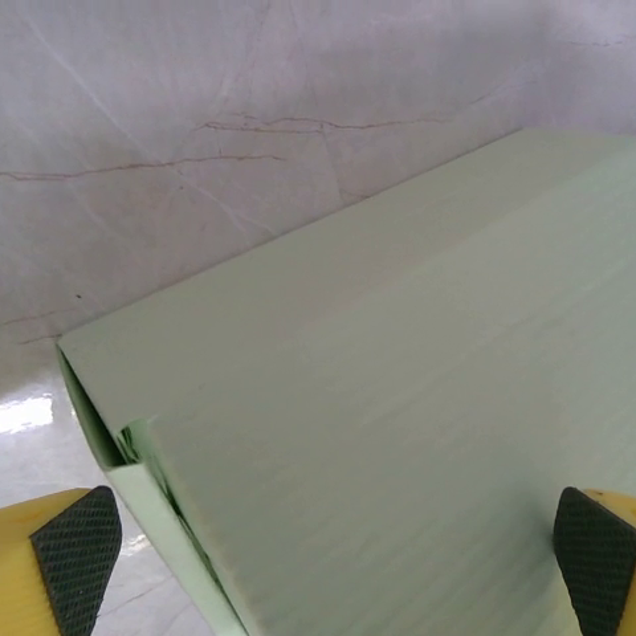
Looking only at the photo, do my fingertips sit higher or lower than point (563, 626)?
higher

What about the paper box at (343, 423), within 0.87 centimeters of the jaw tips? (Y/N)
N

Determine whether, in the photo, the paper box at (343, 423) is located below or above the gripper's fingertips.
above

